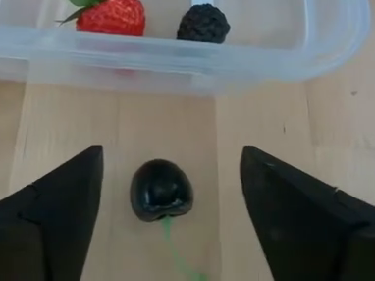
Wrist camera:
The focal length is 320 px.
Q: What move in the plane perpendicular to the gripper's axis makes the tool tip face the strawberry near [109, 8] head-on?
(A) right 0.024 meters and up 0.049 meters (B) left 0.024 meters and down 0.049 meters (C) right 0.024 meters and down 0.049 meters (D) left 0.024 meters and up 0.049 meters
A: (D)
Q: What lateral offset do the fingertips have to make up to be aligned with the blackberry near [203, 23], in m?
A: Right 0.018 meters.
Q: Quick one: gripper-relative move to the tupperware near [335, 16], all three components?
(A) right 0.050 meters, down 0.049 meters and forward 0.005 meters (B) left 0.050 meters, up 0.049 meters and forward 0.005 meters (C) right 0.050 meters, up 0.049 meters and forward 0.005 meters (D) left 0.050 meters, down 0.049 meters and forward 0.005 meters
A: (C)
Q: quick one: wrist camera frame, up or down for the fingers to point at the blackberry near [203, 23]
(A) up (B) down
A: (A)
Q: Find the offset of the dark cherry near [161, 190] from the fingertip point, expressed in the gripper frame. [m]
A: Left 0.002 meters, down 0.018 meters and forward 0.010 meters.
